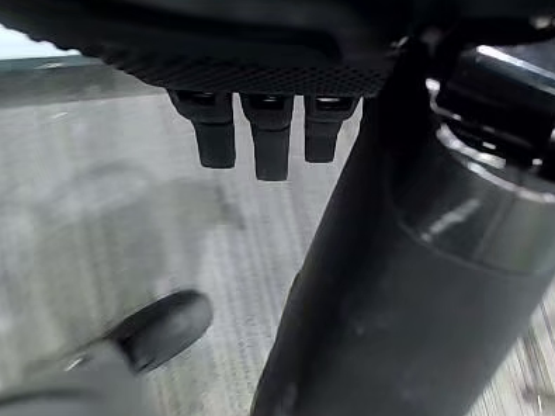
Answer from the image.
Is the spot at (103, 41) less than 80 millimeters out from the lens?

Yes.

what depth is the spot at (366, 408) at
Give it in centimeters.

The spot at (366, 408) sits about 9 centimeters away.

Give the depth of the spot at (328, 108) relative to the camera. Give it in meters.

I'd estimate 0.12 meters.

